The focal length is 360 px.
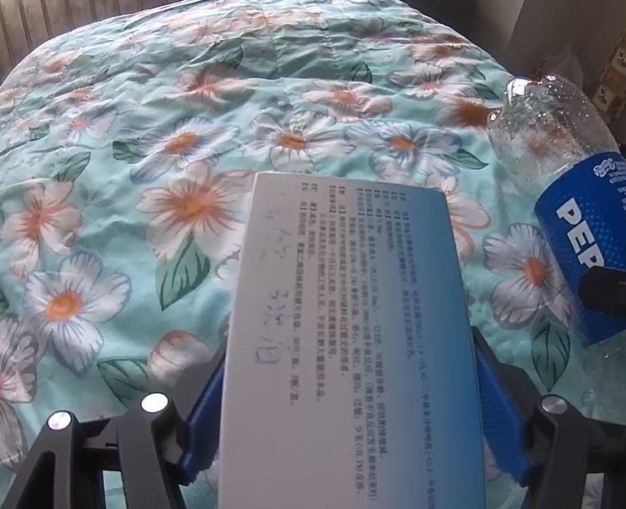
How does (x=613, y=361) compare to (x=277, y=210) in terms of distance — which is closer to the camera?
(x=277, y=210)

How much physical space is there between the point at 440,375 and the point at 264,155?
155 millimetres

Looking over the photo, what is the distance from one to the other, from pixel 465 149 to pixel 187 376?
20.9 cm

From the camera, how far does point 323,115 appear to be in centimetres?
22.5

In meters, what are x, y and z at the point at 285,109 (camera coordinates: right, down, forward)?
(-0.020, -0.098, 0.227)

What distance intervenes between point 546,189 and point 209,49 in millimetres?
281

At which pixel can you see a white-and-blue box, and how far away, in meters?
(349, 376), 0.083 meters

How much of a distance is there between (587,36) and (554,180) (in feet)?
5.731

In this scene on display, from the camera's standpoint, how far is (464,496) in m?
0.064

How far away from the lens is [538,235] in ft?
0.572

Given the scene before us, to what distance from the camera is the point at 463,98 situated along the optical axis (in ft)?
0.780

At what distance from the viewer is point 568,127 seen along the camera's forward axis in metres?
0.141

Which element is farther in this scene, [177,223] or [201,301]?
[177,223]

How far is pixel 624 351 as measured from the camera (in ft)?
0.456

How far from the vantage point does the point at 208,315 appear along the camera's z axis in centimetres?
13.9

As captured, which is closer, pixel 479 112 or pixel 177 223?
pixel 177 223

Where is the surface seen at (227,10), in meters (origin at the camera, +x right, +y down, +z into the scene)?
(-0.100, -0.259, 0.308)

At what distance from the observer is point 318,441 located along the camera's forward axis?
0.074 m

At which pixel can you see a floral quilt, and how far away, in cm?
[131,157], 19.3 cm
